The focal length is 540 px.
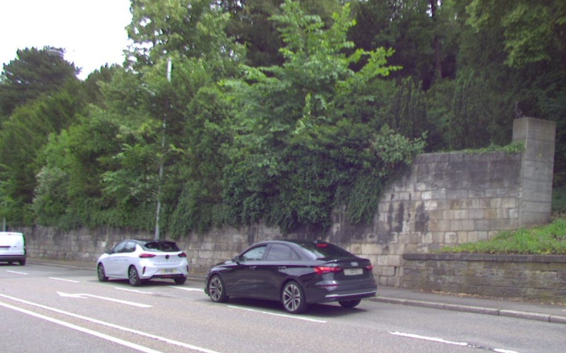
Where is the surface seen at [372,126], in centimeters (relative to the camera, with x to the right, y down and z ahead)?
(252, -136, 1505)

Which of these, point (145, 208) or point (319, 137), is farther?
point (145, 208)

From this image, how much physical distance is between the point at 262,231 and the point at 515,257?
9389 millimetres

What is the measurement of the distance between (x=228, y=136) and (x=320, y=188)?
5.61 metres

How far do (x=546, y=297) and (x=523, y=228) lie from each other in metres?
2.65

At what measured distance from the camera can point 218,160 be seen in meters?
20.2

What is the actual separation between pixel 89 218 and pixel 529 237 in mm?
24573

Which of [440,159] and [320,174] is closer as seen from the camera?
[440,159]

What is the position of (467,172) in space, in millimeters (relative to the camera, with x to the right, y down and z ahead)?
(4592, -122, 13100)

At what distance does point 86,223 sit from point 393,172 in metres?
21.4

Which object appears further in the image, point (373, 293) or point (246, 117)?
point (246, 117)

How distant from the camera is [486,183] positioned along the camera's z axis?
13.0 meters

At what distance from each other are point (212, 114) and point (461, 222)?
11.1m

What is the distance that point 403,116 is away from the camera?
47.3 feet

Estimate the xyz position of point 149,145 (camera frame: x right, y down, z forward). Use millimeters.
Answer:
(-6054, -1354, 25833)

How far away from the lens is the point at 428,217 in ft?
44.2

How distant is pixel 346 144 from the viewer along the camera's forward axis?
1473 centimetres

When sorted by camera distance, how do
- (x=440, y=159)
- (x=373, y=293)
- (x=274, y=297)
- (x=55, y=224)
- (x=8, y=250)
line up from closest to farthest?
(x=373, y=293) → (x=274, y=297) → (x=440, y=159) → (x=8, y=250) → (x=55, y=224)

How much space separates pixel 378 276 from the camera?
9.53 m

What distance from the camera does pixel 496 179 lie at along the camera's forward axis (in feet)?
42.5

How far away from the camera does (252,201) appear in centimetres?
1840

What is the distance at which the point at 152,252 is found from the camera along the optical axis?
16391 mm

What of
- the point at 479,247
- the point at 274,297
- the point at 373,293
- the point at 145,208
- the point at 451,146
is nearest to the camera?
the point at 373,293
